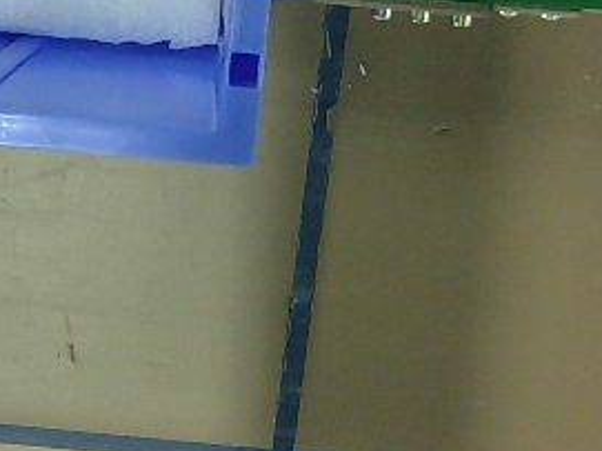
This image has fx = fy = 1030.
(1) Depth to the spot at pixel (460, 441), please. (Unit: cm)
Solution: roughly 50.0cm
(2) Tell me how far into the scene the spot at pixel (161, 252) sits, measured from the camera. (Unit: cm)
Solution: roughly 46.1cm
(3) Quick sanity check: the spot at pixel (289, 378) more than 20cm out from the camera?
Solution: yes
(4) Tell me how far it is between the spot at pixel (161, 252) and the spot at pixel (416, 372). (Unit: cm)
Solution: roughly 13.0cm
